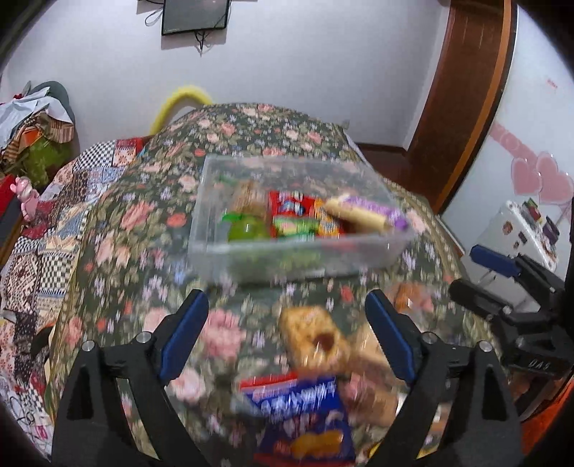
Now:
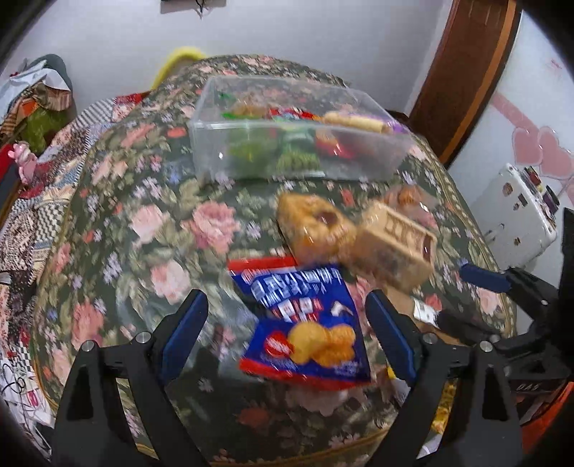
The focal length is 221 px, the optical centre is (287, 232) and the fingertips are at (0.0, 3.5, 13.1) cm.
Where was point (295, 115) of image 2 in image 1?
[296, 203]
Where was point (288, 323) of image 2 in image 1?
[290, 438]
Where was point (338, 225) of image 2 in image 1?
[334, 349]
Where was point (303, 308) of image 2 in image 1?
[302, 422]
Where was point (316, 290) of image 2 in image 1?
[313, 408]
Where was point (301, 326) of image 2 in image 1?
[300, 437]
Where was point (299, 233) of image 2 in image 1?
[298, 360]
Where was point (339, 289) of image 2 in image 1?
[333, 401]
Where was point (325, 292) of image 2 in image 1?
[320, 407]
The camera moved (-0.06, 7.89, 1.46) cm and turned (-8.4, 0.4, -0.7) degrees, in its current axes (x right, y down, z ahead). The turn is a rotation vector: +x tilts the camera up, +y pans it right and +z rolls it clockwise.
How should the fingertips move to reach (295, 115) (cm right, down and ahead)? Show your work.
Match in image 1: (296, 203)
Lens distortion: too large to triangulate
Depth ≈ 27.0 cm
Right of the camera ≈ 1.1 cm
Down from the camera ≈ -15.8 cm
From the fingertips = (right, down, depth) − fingertips = (1.1, -15.8, 27.0) − (0.0, 3.5, 13.1) = (1.1, -19.3, 13.9) cm
Between the fingers? no
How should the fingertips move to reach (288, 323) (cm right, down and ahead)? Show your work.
Match in image 1: (290, 438)
Lens distortion: too large to triangulate
Depth ≈ 11.4 cm
Right of the camera ≈ 0.0 cm
Down from the camera ≈ 5.0 cm
From the fingertips = (right, down, depth) − fingertips = (0.0, 5.0, 11.4) − (0.0, 3.5, 13.1) = (0.0, 1.5, -1.7) cm
Between the fingers? maybe
